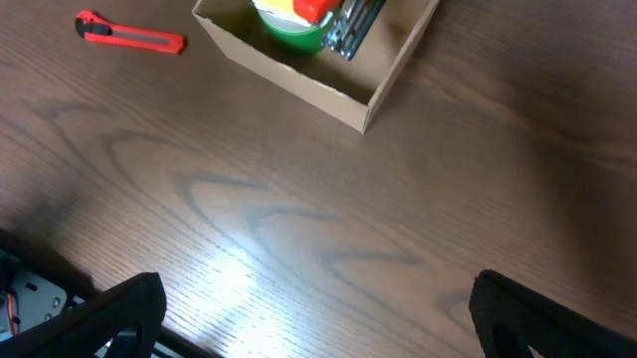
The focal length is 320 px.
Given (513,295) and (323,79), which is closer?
(513,295)

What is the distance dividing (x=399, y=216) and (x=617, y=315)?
245 mm

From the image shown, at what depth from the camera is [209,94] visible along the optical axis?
15.45 inches

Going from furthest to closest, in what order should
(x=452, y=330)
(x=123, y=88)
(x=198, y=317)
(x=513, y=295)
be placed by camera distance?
1. (x=123, y=88)
2. (x=198, y=317)
3. (x=452, y=330)
4. (x=513, y=295)

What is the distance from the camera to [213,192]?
383 mm

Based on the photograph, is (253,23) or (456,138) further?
(253,23)

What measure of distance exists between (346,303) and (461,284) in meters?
0.127

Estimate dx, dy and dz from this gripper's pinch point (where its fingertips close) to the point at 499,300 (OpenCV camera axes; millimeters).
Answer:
(46, -4, -14)

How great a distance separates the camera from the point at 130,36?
0.399 m

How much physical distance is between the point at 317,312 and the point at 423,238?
145mm

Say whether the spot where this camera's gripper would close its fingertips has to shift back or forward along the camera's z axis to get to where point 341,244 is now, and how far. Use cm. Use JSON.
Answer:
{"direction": "forward", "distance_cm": 27.1}

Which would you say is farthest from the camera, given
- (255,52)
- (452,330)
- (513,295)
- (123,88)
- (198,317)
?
(123,88)

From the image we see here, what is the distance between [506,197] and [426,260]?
0.112 meters

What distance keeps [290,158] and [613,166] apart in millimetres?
356

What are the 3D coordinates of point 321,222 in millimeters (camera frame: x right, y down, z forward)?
(7, 51, 369)

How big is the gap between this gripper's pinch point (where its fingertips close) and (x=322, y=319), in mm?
294

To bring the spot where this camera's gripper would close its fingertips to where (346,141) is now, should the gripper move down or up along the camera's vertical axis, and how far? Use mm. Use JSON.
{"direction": "up", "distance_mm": 76}

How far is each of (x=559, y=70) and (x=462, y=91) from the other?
4.37 inches

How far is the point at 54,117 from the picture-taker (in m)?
0.407

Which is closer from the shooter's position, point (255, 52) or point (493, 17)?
point (255, 52)

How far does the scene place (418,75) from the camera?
37.4 cm

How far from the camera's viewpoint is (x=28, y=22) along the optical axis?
0.421m

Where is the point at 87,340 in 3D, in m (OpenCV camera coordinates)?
(-0.047, 0.034, 0.066)

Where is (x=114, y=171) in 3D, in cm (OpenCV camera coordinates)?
(-24.7, -0.7, 39.5)

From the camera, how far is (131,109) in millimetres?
399

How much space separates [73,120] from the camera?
0.404 metres

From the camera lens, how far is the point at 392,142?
14.59 inches
